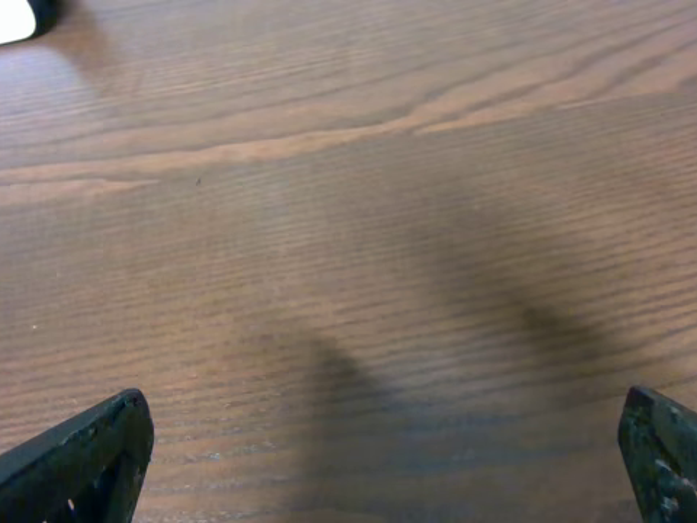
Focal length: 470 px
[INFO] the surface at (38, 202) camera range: 26.5 centimeters
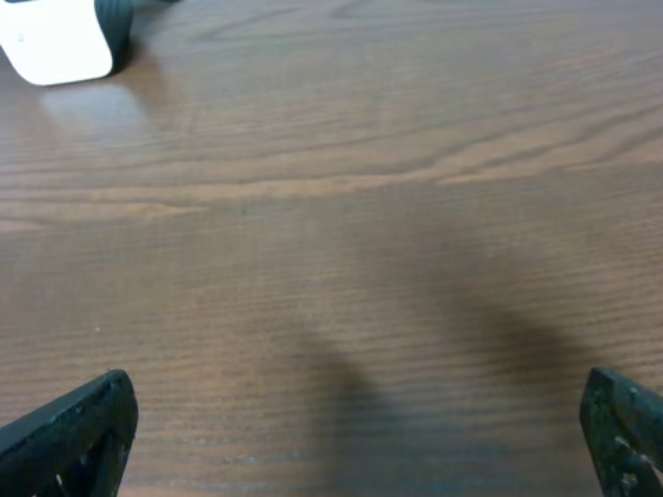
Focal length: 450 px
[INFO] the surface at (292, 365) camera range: 20.4 centimeters
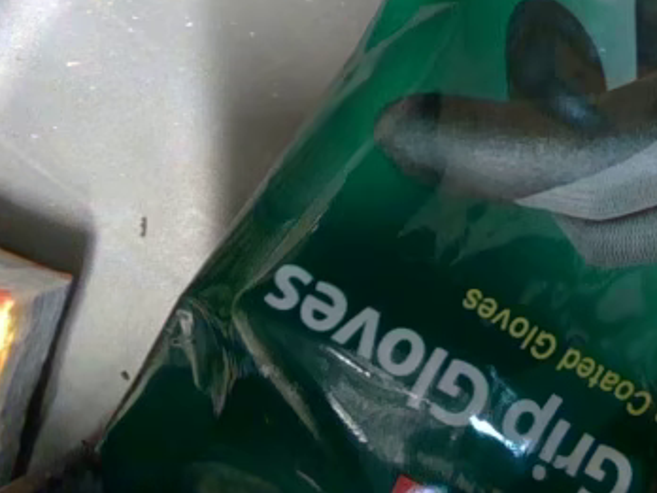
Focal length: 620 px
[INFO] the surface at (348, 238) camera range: 8.9 centimeters
